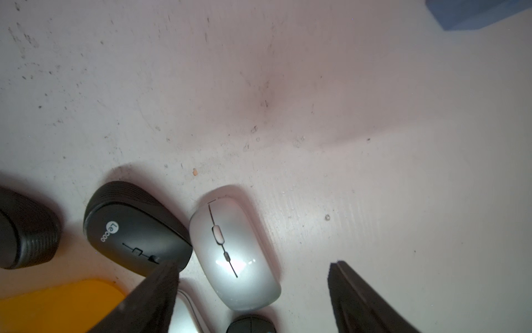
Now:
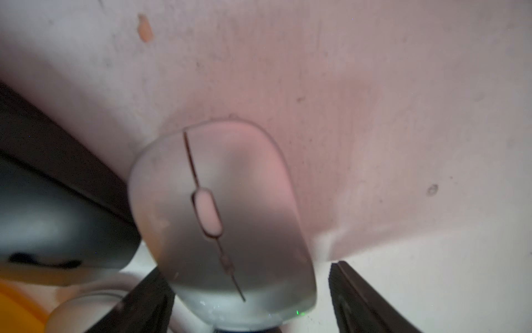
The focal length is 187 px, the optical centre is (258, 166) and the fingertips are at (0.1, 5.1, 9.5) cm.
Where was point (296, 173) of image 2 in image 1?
[256, 216]
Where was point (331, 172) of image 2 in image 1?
[273, 214]
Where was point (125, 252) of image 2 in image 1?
[185, 257]
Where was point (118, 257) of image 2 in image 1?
[182, 261]
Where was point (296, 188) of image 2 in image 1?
[255, 224]
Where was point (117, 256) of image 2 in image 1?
[182, 260]
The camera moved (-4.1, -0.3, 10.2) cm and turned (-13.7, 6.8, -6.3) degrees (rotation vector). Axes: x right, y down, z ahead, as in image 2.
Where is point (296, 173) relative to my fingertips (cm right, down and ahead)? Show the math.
Same point in image 1: (256, 216)
Lens distortion: small
Corrected for the turn = (256, 216) rotated by (13.7, -6.8, 6.3) degrees = (231, 169)
Parallax in x = 231 − 296 = -65 px
Pixels from centre = 231 − 258 = -27 px
Depth = (focal length × move right − pixels from centre × move ahead) ÷ parallax = (187 × (-4.1) − (-27) × 10.2) ÷ (-65) = (-766.7 − (-275.4)) ÷ (-65) = -491.3 ÷ (-65) = 7.6 cm
Right of the camera = (x − centre x) × depth ÷ focal length = (296 − 258) × 7.6 ÷ 187 = 1.5 cm
Down from the camera = (y − centre y) × depth ÷ focal length = (173 − 166) × 7.6 ÷ 187 = 0.3 cm
From the fingertips = (right, down, depth) − fingertips = (1.5, 0.3, 7.6) − (0.1, 5.1, 9.5) = (1.4, -4.8, -1.9) cm
Between the fingers? no
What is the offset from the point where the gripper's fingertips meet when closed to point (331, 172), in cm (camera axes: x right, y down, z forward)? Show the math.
Same point in image 1: (273, 214)
Lens distortion: small
Corrected for the turn = (273, 214) rotated by (13.7, -6.8, 6.3) degrees = (248, 168)
Parallax in x = 248 − 331 = -83 px
Pixels from centre = 248 − 258 = -10 px
Depth = (focal length × move right − pixels from centre × move ahead) ÷ parallax = (187 × (-4.1) − (-10) × 10.2) ÷ (-83) = (-766.7 − (-102)) ÷ (-83) = -664.7 ÷ (-83) = 8.0 cm
Right of the camera = (x − centre x) × depth ÷ focal length = (331 − 258) × 8.0 ÷ 187 = 3.1 cm
Down from the camera = (y − centre y) × depth ÷ focal length = (172 − 166) × 8.0 ÷ 187 = 0.3 cm
From the fingertips = (right, down, depth) − fingertips = (3.1, 0.3, 8.0) − (0.1, 5.1, 9.5) = (3.0, -4.8, -1.5) cm
Between the fingers? no
